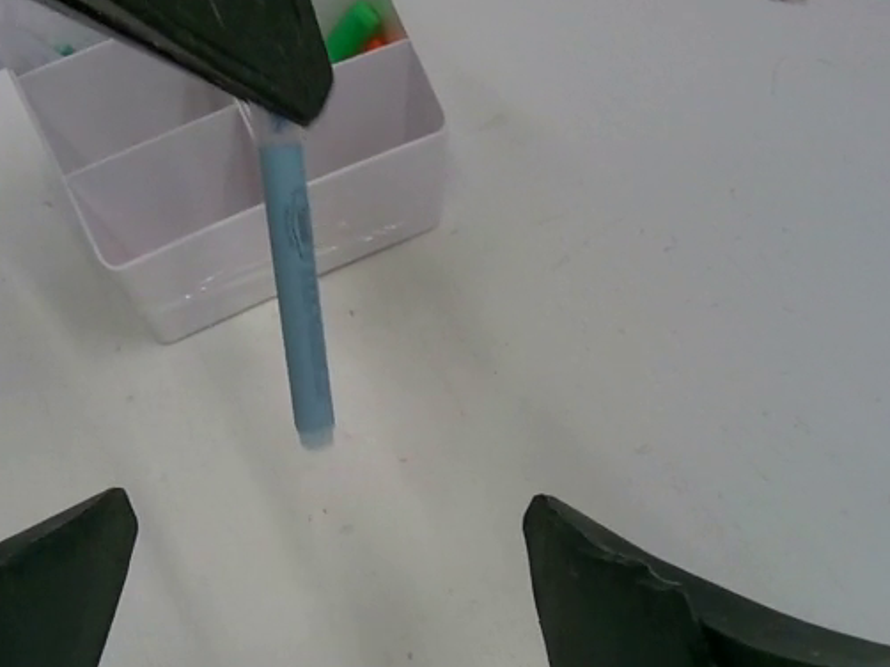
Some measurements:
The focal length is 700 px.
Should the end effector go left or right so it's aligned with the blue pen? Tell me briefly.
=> My answer: left.
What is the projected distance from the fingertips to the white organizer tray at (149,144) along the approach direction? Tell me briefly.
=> 24.3 centimetres ahead.
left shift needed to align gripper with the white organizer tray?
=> yes
